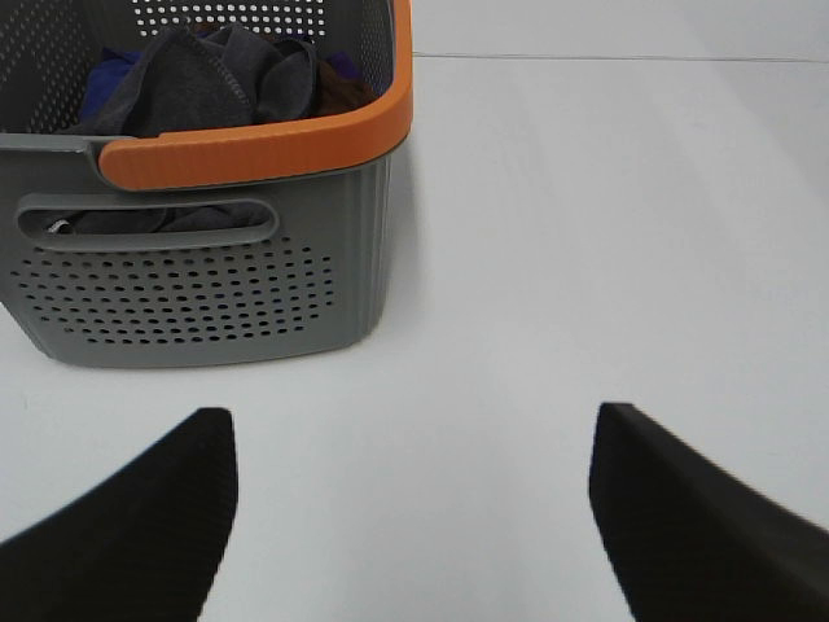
If the basket at (194,299) were pushed sideways toward the image's middle, would it go right or left? right
To make the centring error on the basket at (194,299) worse, should the camera be rotated left or right? right
